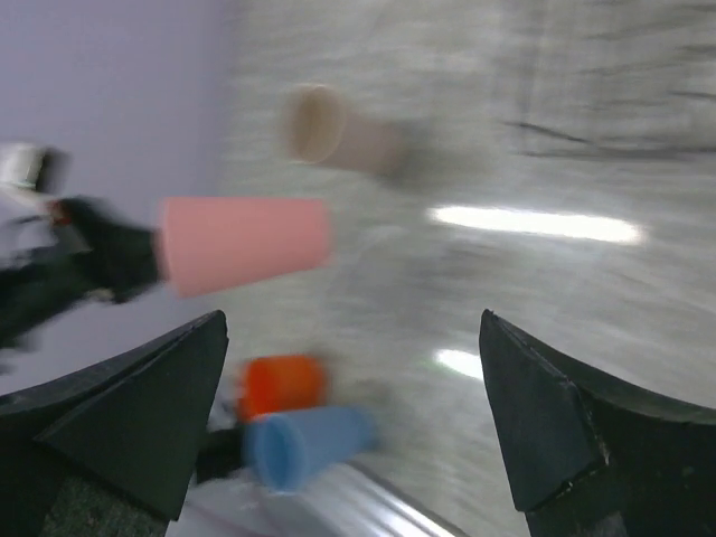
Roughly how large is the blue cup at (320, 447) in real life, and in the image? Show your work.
Actual size ≈ 15.2 cm
Opposite edges: (251, 457), (374, 440)
Apparent size = √((374 − 251)² + (457 − 440)²) = 124 px
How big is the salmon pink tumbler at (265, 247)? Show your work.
Actual size ≈ 13.6 cm
Opposite edges: (157, 247), (328, 247)
Apparent size = 328 − 157 = 171 px
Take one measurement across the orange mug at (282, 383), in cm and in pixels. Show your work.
Actual size ≈ 12.1 cm
Opposite edges: (240, 392), (325, 374)
Apparent size = √((325 − 240)² + (392 − 374)²) = 87 px
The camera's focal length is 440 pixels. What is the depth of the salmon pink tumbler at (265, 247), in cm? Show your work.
Depth = focal length × actual size ÷ apparent size = 440 × 13.6 ÷ 171 = 35.0 cm
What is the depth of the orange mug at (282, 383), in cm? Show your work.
Depth = focal length × actual size ÷ apparent size = 440 × 12.1 ÷ 87 = 61.2 cm
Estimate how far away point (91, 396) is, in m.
0.078
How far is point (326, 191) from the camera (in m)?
0.637
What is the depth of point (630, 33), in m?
0.380
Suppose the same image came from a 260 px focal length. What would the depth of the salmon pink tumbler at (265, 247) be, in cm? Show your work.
Depth = focal length × actual size ÷ apparent size = 260 × 13.6 ÷ 171 = 20.7 cm
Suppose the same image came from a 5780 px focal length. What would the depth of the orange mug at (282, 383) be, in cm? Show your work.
Depth = focal length × actual size ÷ apparent size = 5780 × 12.1 ÷ 87 = 803.9 cm
